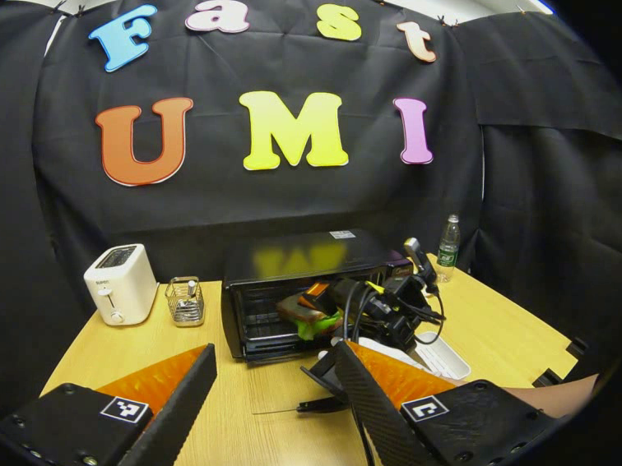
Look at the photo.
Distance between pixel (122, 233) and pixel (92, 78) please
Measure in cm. around 59.4 centimeters
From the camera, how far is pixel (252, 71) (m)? around 0.641 meters
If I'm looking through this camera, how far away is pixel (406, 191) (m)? around 0.861 meters
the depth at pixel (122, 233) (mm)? around 609 millimeters
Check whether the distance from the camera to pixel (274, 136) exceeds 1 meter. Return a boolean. false
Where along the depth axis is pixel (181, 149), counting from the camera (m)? around 0.624 meters
